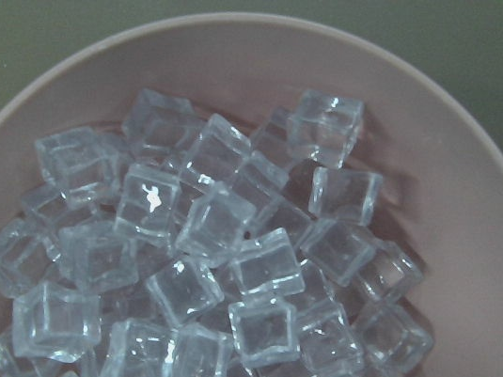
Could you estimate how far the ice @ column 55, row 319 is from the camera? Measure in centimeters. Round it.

16cm

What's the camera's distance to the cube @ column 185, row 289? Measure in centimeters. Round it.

17cm

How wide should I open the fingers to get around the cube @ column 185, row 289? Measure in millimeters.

24mm

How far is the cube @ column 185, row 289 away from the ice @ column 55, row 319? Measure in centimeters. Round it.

5cm

